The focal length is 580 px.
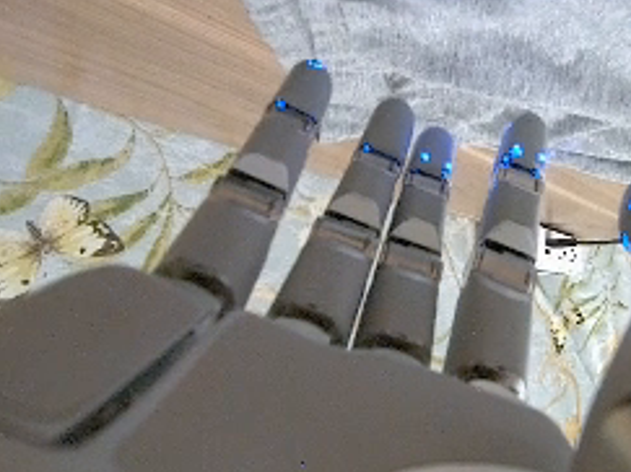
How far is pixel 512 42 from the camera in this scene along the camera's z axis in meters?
0.192

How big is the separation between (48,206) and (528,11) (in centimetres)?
34.5

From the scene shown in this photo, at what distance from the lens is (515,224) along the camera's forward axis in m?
0.123

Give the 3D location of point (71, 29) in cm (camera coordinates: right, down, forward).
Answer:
(-11.5, -9.5, 31.6)

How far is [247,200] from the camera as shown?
116 mm

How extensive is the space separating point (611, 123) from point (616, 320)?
2.417ft

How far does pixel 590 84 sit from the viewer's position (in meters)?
0.203

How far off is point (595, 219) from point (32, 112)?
514 millimetres

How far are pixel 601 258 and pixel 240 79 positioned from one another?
0.697 m

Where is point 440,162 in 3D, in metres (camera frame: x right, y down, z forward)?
(0.032, -0.017, 0.140)

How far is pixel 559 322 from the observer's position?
31.92 inches

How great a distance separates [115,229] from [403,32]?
0.991 feet

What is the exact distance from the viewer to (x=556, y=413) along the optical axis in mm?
801

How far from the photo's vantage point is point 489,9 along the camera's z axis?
16.9 centimetres

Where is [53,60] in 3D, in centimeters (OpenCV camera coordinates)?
(-14.1, -9.2, 36.3)

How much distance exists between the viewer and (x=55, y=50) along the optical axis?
13.65 inches

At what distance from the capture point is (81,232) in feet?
1.412
